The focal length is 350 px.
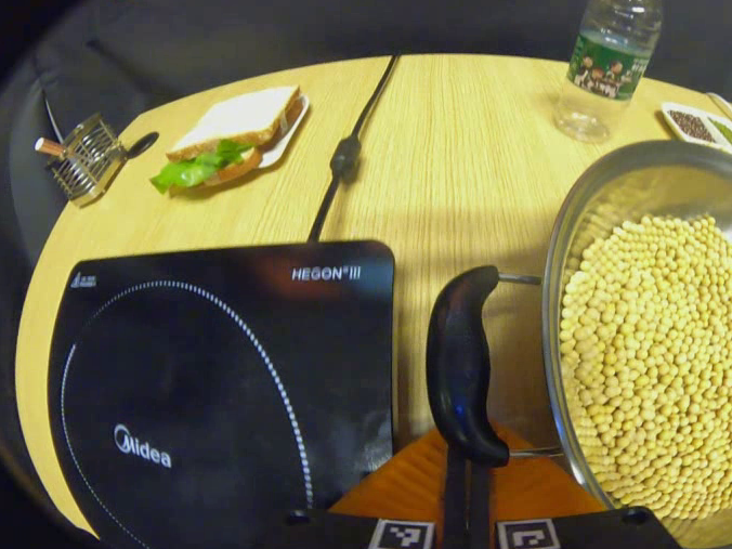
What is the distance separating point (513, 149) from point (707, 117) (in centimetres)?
35.1

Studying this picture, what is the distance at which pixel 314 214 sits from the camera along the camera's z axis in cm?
26.4

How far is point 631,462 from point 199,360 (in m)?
0.24

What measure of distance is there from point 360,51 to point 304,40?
11.1 centimetres

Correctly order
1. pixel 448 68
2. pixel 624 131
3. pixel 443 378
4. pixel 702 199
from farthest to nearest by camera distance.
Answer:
1. pixel 448 68
2. pixel 624 131
3. pixel 702 199
4. pixel 443 378

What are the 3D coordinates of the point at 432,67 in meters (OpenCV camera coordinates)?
(0.069, -0.325, 0.395)

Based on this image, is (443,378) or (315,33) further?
(315,33)

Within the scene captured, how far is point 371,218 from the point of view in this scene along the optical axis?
0.25 meters

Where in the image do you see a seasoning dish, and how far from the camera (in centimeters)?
[707, 126], 24.4 centimeters

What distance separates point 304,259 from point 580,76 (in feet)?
0.95

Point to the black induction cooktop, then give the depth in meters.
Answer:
[204, 394], 0.155 meters

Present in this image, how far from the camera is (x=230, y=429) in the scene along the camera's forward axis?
0.14 metres

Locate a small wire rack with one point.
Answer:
[85,158]

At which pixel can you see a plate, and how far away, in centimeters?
[279,147], 31.1 centimeters

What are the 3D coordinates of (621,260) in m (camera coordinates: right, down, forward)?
(0.160, -0.011, 0.177)

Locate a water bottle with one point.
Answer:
(613, 48)

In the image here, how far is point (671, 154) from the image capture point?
139 mm

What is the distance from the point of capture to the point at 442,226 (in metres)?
0.24

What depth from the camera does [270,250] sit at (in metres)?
0.19

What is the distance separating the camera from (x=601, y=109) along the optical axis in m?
0.23

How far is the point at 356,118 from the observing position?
1.100 feet
